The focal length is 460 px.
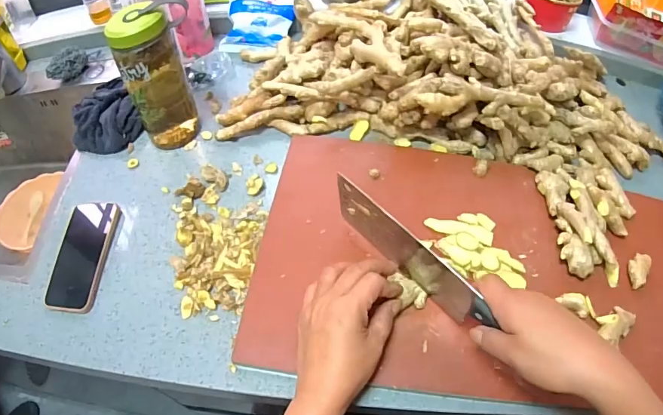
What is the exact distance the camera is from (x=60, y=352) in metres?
0.45

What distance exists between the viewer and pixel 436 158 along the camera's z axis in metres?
0.56

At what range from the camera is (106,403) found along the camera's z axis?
116.8cm

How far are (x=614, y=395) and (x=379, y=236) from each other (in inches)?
11.73

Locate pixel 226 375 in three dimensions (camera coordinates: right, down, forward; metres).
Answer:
(-0.107, 0.165, 0.434)

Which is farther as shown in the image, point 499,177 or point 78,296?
point 499,177

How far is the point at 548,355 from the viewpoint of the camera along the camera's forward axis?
29.8 centimetres

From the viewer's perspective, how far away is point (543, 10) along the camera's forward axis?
666 mm

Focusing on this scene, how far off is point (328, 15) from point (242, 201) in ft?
0.97

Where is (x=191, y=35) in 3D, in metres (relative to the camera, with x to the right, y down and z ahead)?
(-0.227, -0.287, 0.697)

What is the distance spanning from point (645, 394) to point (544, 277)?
0.21 metres

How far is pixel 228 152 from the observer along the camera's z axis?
60.3cm

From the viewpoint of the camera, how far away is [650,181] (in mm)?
564

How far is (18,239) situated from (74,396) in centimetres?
63.7

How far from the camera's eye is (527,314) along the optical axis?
32.0 centimetres

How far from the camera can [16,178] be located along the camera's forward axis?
93.3 cm

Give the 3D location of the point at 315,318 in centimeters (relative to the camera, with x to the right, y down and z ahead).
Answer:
(-1.4, 9.8, 40.0)

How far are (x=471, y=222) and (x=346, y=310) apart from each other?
0.649ft

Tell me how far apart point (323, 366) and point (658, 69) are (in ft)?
2.59
